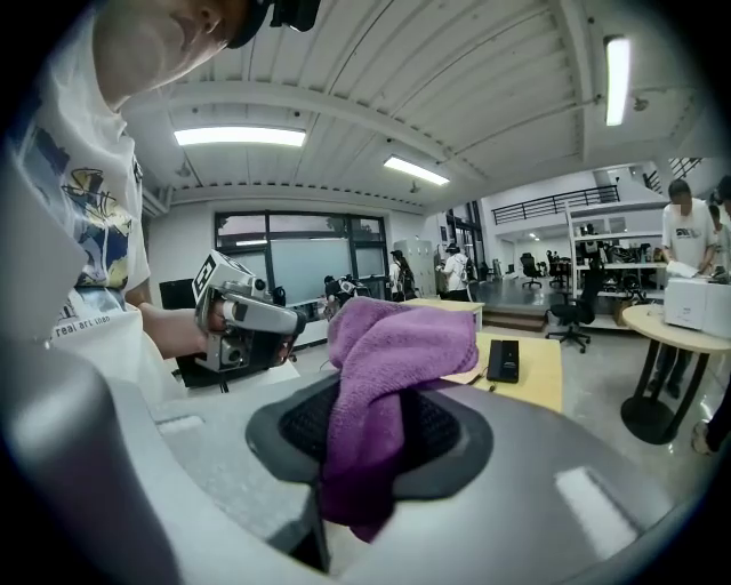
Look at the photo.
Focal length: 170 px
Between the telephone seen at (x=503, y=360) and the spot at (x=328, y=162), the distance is 9.4 feet.
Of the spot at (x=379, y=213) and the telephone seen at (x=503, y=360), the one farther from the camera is the spot at (x=379, y=213).
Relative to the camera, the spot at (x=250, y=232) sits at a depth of 8.6 feet.
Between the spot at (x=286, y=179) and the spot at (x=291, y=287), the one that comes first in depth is the spot at (x=286, y=179).
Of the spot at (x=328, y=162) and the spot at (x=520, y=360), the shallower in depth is the spot at (x=520, y=360).
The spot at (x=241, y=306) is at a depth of 0.5 feet.
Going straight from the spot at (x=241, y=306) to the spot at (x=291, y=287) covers 10.3 feet.
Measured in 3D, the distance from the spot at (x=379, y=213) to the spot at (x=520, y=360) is 12.6 feet.
